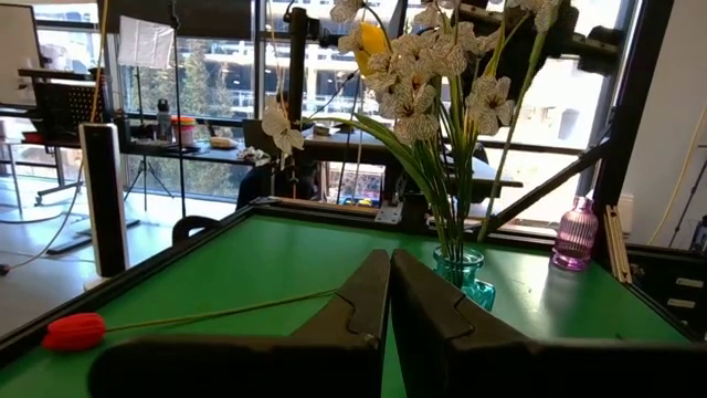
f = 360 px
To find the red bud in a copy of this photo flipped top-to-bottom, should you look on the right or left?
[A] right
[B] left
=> [B] left
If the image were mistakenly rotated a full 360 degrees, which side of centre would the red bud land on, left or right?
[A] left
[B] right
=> [A] left
